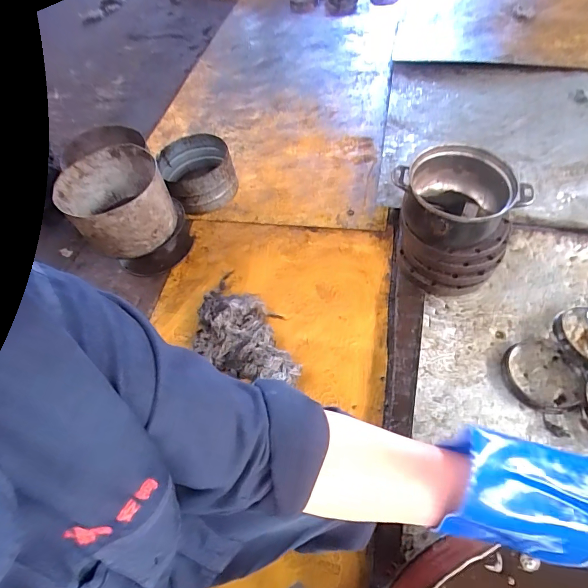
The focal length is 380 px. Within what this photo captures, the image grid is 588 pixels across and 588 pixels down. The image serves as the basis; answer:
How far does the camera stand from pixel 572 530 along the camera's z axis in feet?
0.89

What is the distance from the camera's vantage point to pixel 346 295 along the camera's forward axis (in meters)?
1.04

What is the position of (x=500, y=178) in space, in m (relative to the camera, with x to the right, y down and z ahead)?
(0.464, -0.260, 0.847)

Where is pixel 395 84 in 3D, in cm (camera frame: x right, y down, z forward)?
(40.2, -83.0, 148.8)

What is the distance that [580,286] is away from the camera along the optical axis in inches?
37.97

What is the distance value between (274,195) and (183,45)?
142.3 cm

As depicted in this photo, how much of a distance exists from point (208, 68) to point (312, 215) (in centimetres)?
118.1

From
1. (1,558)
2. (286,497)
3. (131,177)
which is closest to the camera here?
(1,558)

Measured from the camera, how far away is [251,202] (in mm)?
1284

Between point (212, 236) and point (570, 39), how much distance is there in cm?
182.0

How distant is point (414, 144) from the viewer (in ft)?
4.01

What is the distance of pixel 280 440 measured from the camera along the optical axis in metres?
0.32

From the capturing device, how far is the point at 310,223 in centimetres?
118.9

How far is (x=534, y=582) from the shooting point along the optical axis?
437 millimetres

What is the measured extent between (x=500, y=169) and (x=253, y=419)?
2.633 ft

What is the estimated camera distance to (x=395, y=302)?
987 millimetres

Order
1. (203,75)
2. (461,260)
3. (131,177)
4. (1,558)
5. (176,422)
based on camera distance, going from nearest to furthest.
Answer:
1. (1,558)
2. (176,422)
3. (461,260)
4. (131,177)
5. (203,75)

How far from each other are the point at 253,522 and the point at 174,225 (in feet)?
2.92

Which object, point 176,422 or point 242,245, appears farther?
point 242,245

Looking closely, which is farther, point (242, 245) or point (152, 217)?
point (242, 245)

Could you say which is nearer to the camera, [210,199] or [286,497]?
[286,497]

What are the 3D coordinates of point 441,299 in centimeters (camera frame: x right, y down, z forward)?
(37.5, 1.4, 95.9)

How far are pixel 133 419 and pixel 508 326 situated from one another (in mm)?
925
